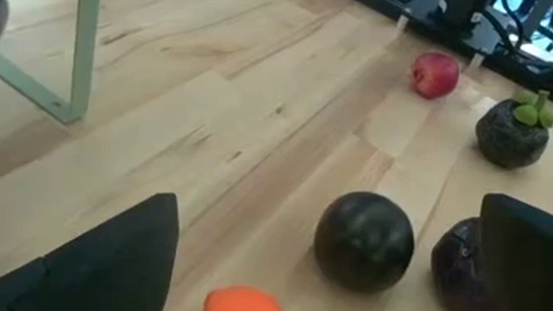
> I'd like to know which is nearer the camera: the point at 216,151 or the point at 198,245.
The point at 198,245 is in front.
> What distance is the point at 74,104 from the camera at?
It's about 13.2 inches away.
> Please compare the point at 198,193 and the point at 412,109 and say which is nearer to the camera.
The point at 198,193 is nearer the lens.
